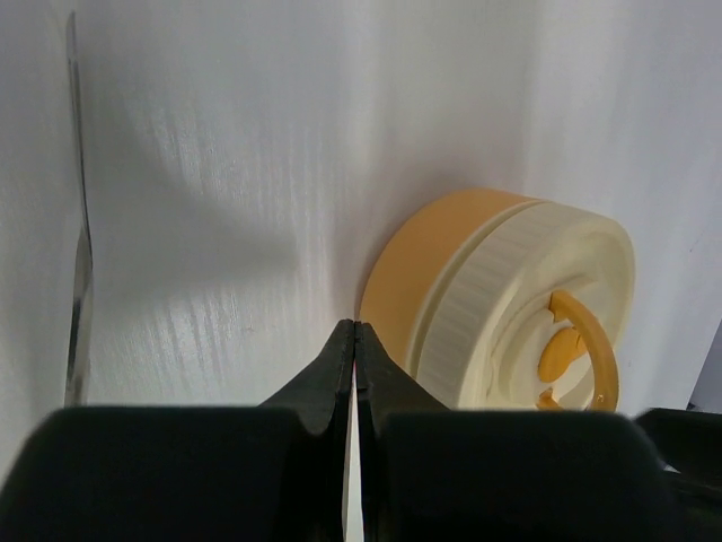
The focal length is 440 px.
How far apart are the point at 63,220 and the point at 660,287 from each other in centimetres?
45.0

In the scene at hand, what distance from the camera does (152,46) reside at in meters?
0.119

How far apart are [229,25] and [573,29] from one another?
17.0cm

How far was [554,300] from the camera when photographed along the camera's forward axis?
164 mm

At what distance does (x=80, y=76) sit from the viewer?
0.113m

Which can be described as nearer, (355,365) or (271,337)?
(355,365)

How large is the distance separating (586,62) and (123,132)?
220mm

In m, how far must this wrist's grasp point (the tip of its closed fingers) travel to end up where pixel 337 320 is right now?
0.044

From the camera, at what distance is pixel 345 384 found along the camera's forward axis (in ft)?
0.298

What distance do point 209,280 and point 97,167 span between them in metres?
0.049

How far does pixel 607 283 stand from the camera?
0.610ft

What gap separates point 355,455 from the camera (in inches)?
2.47

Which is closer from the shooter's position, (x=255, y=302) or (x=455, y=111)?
(x=255, y=302)

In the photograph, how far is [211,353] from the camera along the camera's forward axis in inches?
6.42

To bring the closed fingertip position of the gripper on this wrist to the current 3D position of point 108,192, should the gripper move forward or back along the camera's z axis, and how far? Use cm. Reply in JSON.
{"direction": "back", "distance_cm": 2.4}

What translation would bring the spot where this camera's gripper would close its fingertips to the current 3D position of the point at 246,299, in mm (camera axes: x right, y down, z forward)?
(-41, -10, 14)

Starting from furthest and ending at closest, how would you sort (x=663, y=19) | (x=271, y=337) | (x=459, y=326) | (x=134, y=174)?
1. (x=663, y=19)
2. (x=271, y=337)
3. (x=459, y=326)
4. (x=134, y=174)

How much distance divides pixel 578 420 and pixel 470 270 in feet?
0.404

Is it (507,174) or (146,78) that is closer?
(146,78)

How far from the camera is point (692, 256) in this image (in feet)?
1.354

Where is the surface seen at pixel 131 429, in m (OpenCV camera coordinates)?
(-0.017, 0.011, 0.032)

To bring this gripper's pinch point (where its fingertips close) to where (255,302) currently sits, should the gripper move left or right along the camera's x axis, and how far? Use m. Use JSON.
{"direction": "left", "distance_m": 0.038}

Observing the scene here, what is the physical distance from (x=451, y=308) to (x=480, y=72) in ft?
0.347

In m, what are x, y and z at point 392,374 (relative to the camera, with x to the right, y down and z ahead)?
(0.006, 0.022, 0.096)

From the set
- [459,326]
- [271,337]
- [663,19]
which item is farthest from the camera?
[663,19]

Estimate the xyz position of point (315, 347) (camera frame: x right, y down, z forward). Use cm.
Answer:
(-2.0, 3.1, 19.0)

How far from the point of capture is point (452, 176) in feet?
0.656
